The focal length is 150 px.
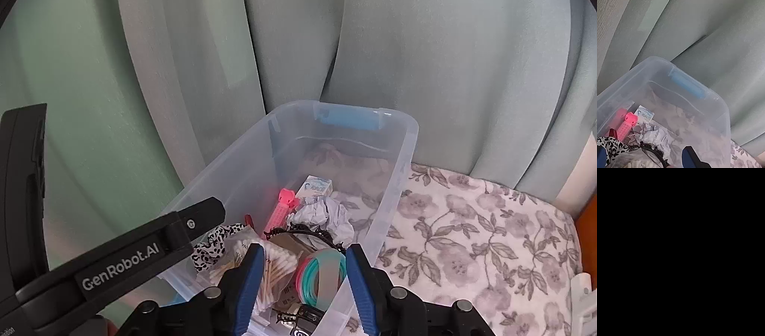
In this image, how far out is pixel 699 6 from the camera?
0.257m

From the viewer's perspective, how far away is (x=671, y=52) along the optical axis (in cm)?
32.0

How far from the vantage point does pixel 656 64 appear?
28.6 centimetres

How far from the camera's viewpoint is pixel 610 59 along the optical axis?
21.4 centimetres

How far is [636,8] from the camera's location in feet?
0.601

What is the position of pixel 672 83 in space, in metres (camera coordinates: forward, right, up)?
(0.304, -0.017, 0.001)

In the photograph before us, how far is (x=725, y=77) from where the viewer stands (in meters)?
0.338

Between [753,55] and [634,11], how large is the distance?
0.807 ft

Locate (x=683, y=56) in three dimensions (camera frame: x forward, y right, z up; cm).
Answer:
(33.3, 0.9, 6.3)

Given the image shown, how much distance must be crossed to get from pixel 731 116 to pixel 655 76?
264mm

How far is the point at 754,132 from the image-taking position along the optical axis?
41.2 cm

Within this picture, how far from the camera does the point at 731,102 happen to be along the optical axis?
0.388m

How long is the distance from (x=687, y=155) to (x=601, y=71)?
0.194 m

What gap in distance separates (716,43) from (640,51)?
0.508 ft

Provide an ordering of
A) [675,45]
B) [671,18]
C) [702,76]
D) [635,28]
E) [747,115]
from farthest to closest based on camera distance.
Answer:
[747,115], [702,76], [675,45], [671,18], [635,28]

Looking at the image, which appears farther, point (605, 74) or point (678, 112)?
point (678, 112)

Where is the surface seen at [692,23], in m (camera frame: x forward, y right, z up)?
(0.283, 0.029, 0.121)

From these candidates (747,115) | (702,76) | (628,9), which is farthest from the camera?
(747,115)

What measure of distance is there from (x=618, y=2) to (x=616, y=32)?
46mm

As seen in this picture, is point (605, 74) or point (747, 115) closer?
point (605, 74)

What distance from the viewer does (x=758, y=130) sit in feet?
1.329

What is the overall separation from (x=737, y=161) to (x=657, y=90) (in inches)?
14.41
